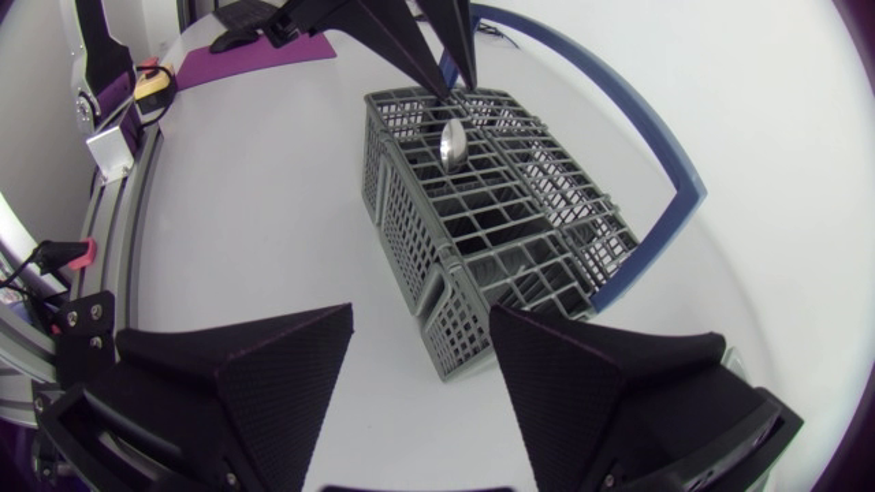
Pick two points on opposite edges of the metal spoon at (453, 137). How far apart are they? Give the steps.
Actual size ≈ 3.3 cm
Opposite edges: (453, 118), (453, 170)
Apparent size = 170 - 118 = 52 px
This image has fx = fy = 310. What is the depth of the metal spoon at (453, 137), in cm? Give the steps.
Depth = focal length · actual size / apparent size = 310 · 3.3 / 52 = 19.7 cm
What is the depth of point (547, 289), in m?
0.154
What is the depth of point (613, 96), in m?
0.114
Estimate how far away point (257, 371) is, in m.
0.054
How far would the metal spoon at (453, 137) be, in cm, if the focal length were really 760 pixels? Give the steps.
Depth = focal length · actual size / apparent size = 760 · 3.3 / 52 = 48.2 cm
